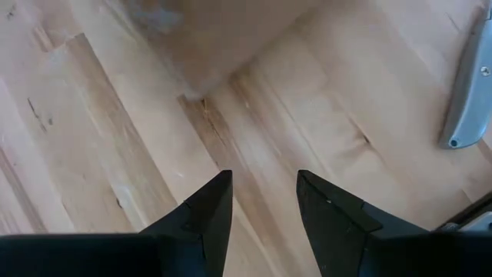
gripper line-up move for the grey utility knife	Right 7 inches, up 0 inches
depth of the grey utility knife	8 inches
